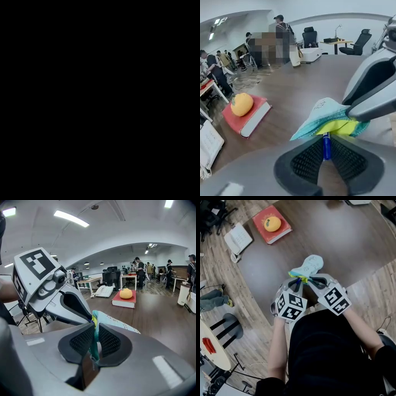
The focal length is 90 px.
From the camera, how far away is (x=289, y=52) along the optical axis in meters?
0.646

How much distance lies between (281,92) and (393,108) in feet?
1.529

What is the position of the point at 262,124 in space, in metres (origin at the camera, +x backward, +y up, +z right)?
(-0.352, -0.105, -0.146)

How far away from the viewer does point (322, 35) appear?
240.5 centimetres

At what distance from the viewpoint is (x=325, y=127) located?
0.350ft

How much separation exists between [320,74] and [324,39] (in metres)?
1.517

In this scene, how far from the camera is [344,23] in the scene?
177.5 centimetres

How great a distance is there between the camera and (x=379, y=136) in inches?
6.20

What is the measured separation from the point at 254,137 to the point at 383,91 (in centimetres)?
39.4

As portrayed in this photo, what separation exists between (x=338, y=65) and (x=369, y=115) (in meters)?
0.589

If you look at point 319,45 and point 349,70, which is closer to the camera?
point 349,70

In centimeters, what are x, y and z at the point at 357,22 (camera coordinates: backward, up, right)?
(-152.1, 224.3, 152.3)

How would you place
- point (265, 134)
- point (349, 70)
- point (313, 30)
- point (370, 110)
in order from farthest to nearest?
point (313, 30), point (349, 70), point (265, 134), point (370, 110)

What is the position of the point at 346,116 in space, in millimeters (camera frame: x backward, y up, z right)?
(-98, -25, 63)

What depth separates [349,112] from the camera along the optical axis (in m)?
0.087

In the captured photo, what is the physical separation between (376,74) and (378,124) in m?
0.206

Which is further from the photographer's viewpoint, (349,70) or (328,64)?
(328,64)

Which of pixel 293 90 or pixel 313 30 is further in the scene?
pixel 313 30

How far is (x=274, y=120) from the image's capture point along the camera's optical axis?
0.348 metres

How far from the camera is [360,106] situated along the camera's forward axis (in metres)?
0.075

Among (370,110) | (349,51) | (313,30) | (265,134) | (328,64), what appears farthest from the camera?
(313,30)

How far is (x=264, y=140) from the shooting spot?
0.961 feet

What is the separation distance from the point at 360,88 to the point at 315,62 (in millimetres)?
672
